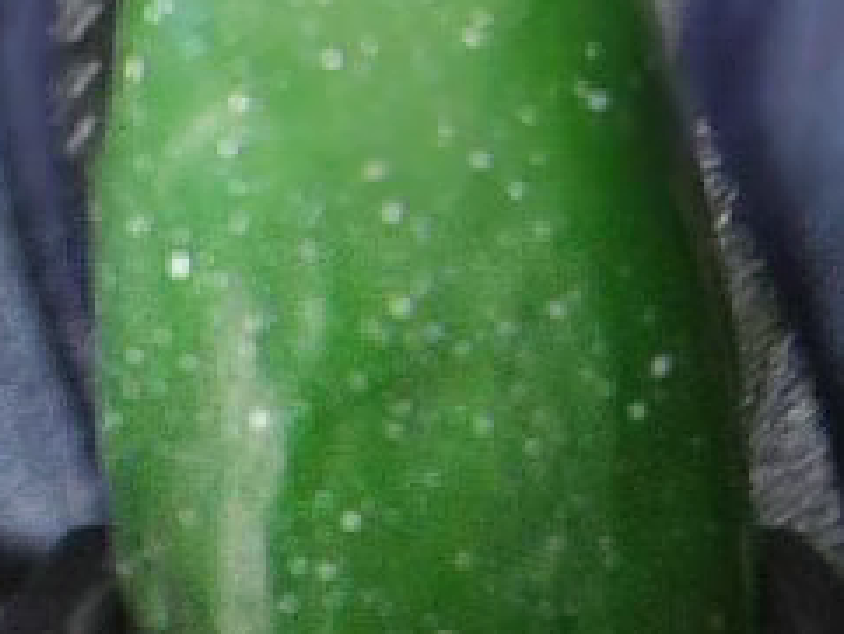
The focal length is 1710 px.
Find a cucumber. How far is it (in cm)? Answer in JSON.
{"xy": [418, 401], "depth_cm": 8.8}
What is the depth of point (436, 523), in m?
0.087
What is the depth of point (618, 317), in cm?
9.2
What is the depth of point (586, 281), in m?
0.091
